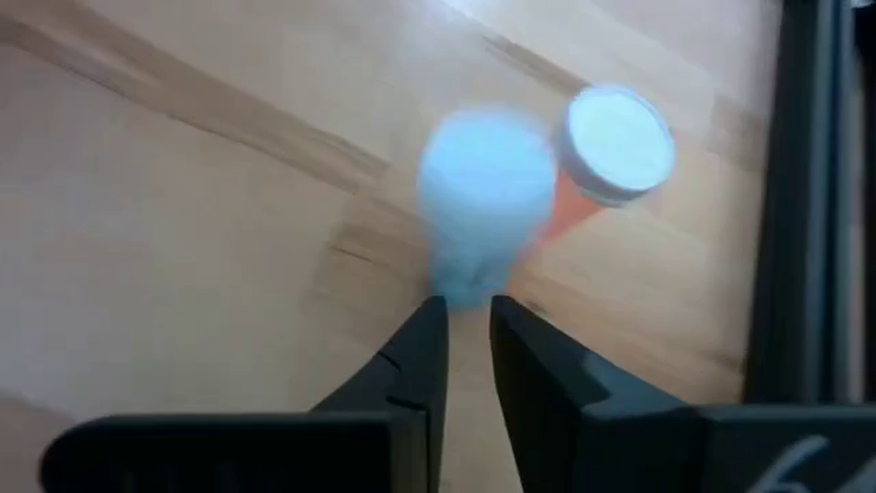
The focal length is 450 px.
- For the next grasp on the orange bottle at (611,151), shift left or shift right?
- right
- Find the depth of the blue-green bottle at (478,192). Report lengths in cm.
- 8 centimeters
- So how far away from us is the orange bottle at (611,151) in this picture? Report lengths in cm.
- 9 centimeters
